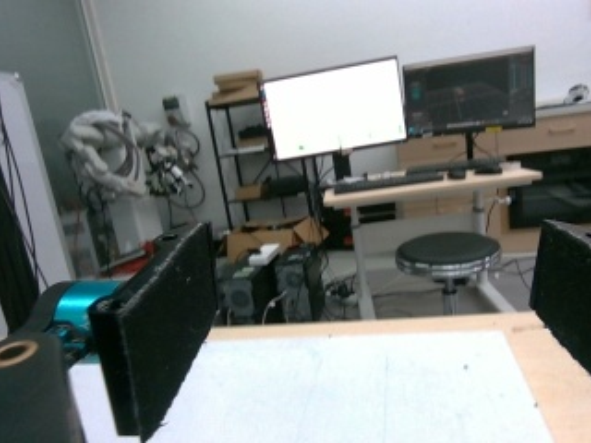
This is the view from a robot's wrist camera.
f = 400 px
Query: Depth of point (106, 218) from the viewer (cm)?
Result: Approximately 313.2cm.
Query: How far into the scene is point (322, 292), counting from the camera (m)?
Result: Approximately 2.051m.
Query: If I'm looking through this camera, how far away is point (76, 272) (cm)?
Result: Approximately 283.8cm.
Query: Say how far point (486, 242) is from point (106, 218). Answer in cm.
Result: Approximately 277.7cm.
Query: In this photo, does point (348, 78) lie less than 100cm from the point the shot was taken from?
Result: No.
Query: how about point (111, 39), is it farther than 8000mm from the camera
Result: No.
